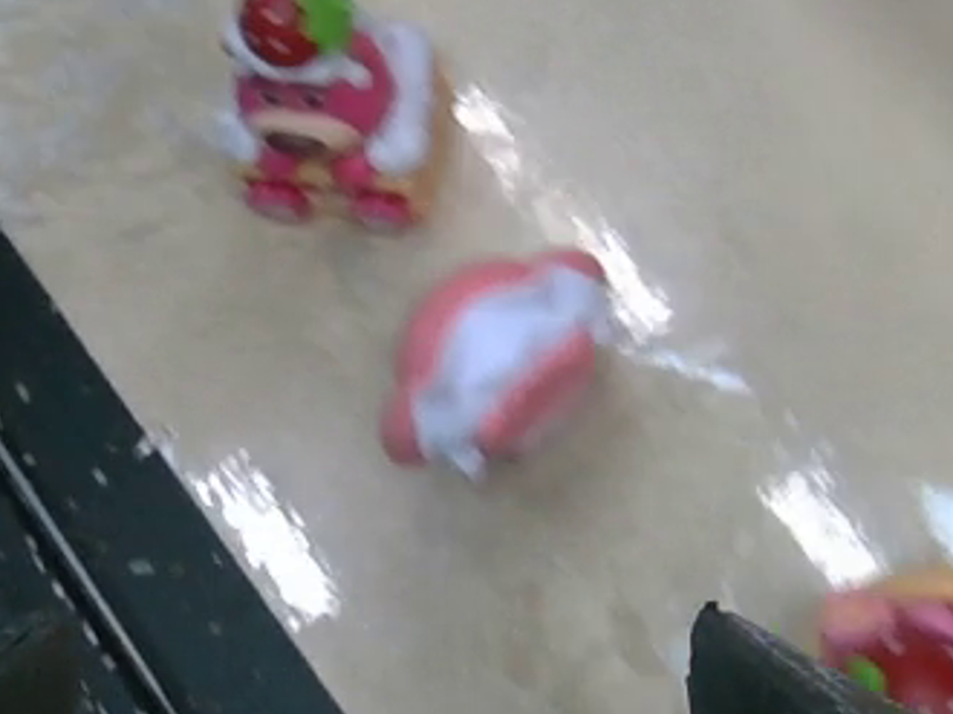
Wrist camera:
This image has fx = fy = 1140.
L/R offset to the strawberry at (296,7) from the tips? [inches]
left 0.7in
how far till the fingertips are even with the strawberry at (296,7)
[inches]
about 5.4in
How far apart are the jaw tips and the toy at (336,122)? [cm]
about 14.3cm
